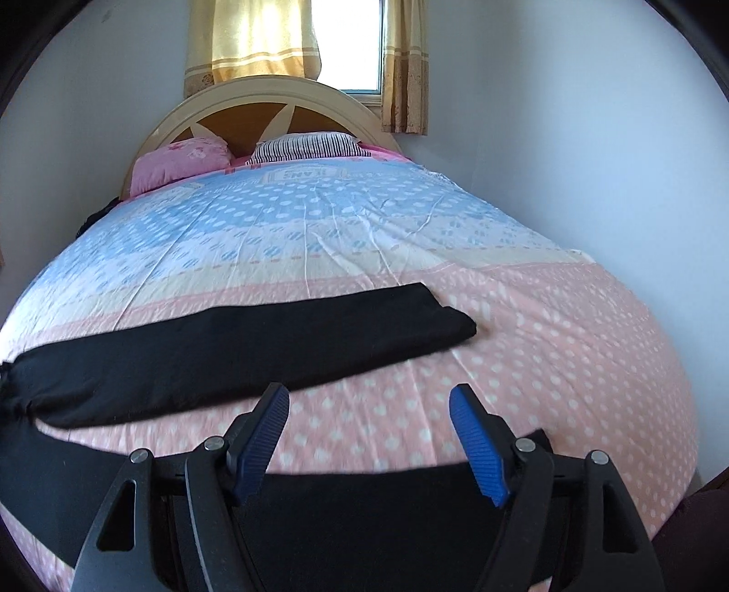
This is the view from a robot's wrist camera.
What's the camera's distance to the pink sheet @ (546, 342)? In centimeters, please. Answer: 23.2 centimeters
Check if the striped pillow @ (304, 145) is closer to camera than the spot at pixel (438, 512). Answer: nope
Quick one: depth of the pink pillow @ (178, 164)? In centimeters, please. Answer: 99.7 centimeters
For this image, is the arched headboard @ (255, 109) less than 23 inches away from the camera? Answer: nope
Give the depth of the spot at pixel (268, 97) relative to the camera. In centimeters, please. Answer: 122.1 centimeters
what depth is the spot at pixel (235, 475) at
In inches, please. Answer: 2.4 inches
